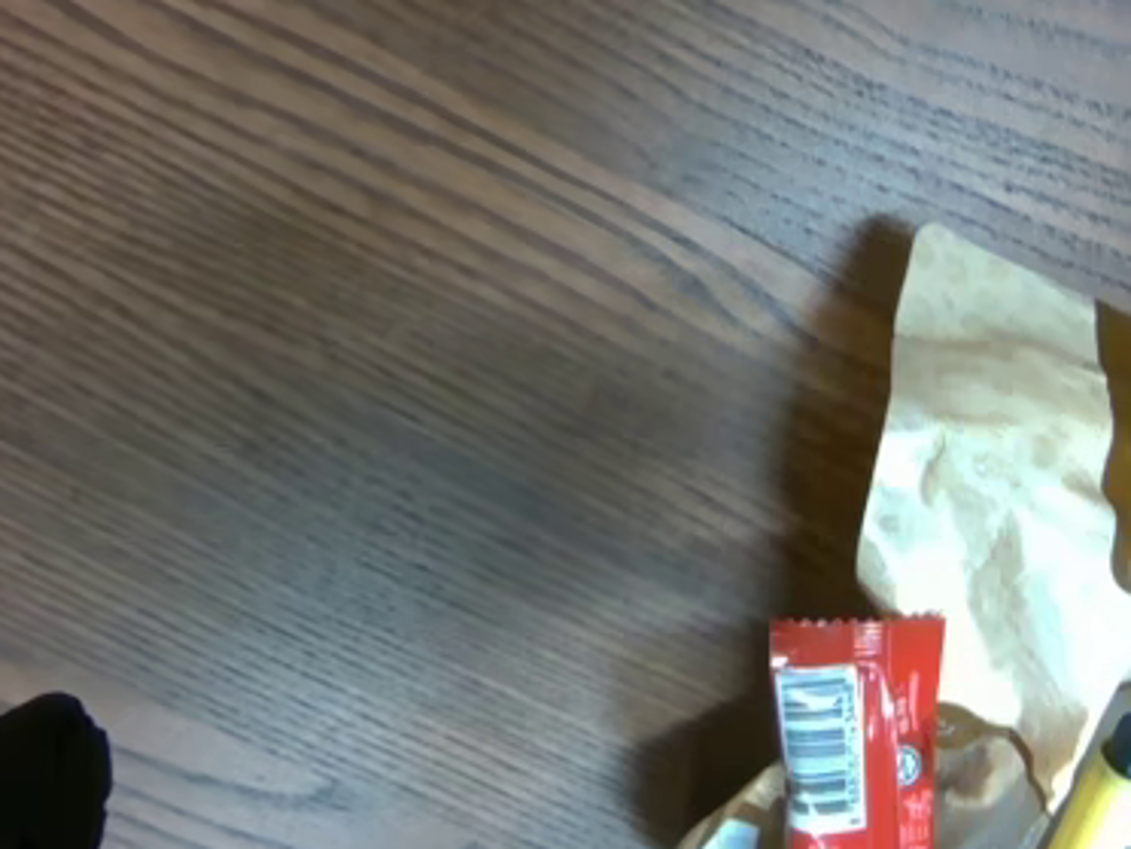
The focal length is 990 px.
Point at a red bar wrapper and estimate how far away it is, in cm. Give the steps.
Location: (855, 670)
Opposite edges: (788, 783), (931, 783)
Span in pixels = 931 - 788 = 143 px
Physical span ≈ 2.8 cm
Distance = focal length · physical span / span in pixels = 990 · 2.8 / 143 = 19.4 cm
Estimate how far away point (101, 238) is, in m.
0.209
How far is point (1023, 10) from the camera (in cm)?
20.6
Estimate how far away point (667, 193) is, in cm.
21.1
